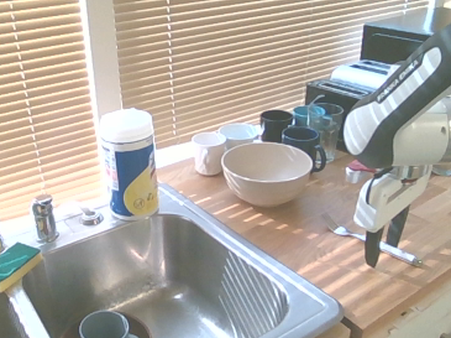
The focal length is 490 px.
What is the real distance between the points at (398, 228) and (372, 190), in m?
0.182
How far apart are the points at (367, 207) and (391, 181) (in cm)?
5.6
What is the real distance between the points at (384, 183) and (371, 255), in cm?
14.8
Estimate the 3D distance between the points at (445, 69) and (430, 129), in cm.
14.1
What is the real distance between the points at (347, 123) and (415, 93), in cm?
13.0
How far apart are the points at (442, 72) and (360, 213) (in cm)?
30.6
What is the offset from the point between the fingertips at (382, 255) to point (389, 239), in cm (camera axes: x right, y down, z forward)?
2.5, -2.4, 2.4
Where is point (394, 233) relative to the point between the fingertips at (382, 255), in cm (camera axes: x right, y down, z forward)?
2.8, -3.7, 1.3
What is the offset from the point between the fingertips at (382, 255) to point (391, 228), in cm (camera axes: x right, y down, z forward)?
2.3, -4.5, 1.6
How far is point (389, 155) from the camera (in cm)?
63.9
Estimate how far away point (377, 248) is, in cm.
80.4
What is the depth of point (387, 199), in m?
0.762
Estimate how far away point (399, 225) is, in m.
0.865
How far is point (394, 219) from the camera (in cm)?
86.9
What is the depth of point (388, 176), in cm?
76.9
